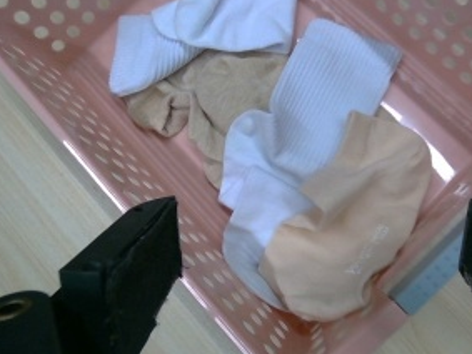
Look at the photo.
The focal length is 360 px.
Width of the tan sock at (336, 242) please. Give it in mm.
67 millimeters
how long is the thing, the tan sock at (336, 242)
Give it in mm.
138 millimeters
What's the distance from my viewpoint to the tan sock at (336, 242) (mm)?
225 millimeters
